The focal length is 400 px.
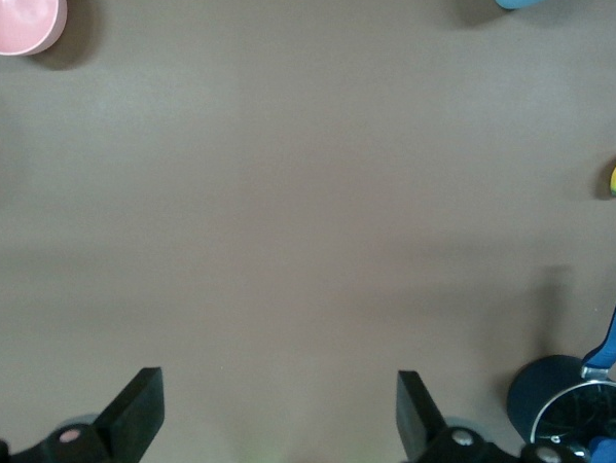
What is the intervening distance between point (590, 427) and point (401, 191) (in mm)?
445

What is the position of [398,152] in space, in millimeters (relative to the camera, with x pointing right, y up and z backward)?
(128, 111, -562)

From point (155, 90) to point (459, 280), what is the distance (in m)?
0.52

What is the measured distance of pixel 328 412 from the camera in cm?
64.3

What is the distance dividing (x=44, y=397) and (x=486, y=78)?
827mm

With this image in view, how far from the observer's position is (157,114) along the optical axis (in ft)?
1.80

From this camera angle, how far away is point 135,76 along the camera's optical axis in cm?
53.9

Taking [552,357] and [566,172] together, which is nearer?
[566,172]

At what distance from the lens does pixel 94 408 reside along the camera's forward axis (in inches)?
25.10

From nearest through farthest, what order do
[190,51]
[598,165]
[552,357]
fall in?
[190,51] < [598,165] < [552,357]

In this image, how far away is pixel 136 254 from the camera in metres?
0.59

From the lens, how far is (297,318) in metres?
0.61

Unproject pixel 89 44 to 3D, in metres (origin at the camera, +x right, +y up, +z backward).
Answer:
(-0.292, 0.250, -0.532)

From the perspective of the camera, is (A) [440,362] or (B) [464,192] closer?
(B) [464,192]

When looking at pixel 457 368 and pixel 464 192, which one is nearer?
pixel 464 192

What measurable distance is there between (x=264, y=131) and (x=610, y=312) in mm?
599

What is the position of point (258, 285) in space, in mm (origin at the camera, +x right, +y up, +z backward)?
(-74, -81, -598)

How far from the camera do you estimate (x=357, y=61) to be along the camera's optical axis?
21.19 inches

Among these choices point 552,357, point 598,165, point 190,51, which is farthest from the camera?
point 552,357

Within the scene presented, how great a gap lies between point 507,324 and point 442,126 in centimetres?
32.4

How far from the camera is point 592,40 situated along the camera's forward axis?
0.54m

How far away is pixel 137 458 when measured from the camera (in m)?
0.12

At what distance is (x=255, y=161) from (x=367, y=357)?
34.7cm
